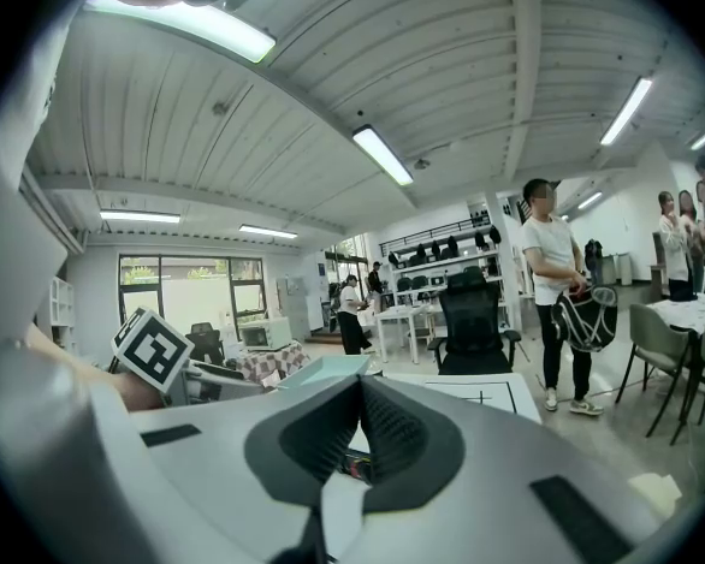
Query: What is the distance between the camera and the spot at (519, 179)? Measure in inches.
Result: 90.7 inches
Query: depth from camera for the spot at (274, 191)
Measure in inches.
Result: 100.3 inches
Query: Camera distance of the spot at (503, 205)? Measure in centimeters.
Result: 622.3 centimeters
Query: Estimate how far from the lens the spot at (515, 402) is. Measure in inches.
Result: 11.2 inches
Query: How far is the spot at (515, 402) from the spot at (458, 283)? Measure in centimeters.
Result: 129.1 centimeters
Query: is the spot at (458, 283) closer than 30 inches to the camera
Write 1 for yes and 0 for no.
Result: 0
